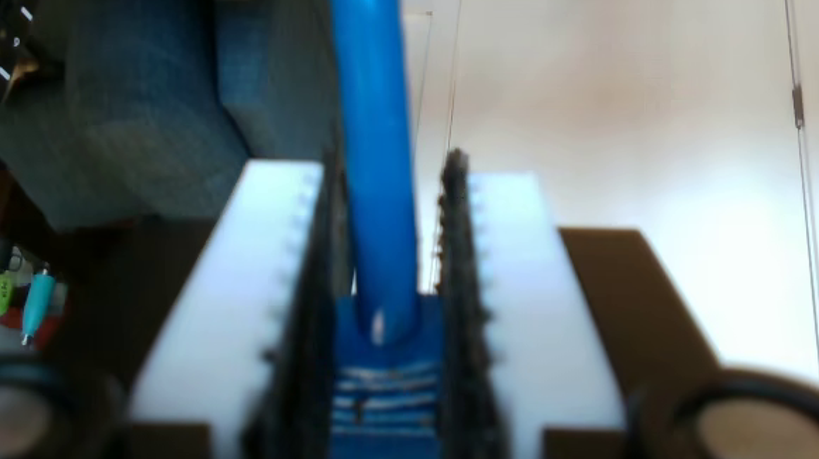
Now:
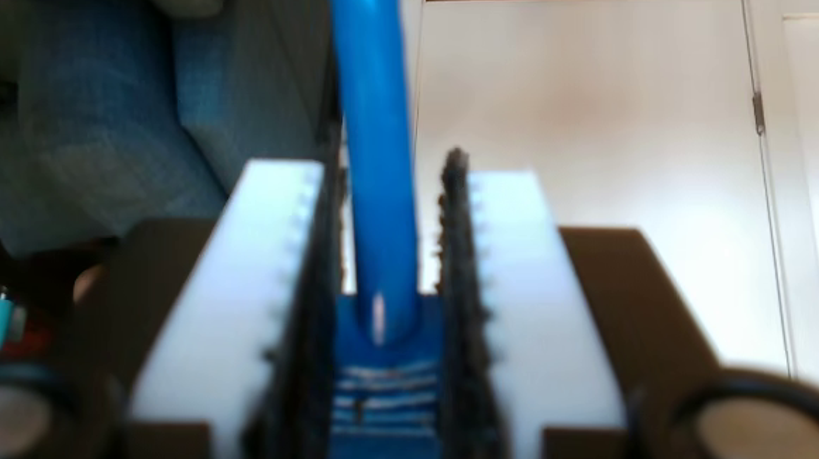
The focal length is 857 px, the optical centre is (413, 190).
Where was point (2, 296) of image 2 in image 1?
[43, 272]
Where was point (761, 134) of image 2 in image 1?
[801, 128]
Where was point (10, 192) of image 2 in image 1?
[55, 168]
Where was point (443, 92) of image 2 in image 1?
[479, 80]
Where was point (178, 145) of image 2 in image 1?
[218, 124]
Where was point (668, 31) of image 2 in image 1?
[709, 23]
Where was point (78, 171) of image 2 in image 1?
[121, 146]
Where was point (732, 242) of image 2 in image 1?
[767, 237]
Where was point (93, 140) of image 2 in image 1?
[137, 116]
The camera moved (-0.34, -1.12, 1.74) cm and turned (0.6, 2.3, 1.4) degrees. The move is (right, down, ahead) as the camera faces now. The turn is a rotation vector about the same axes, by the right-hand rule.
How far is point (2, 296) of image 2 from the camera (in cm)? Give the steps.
In image 1: (43, 272)
Lens distortion: small
With the camera's turn undone = (43, 272) rotated by (-0.6, -2.3, -1.4) degrees = (3, 292)
Disparity in y = 292 − 296 = -4 px, too small to triangulate
Estimated depth ≈ 293.5 cm
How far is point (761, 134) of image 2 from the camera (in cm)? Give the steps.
In image 1: (801, 128)
Lens distortion: small
With the camera's turn undone = (801, 128) rotated by (-0.6, -2.3, -1.4) degrees = (759, 129)
Disparity in y = 129 − 134 = -5 px, too small to triangulate
Estimated depth ≈ 208.2 cm
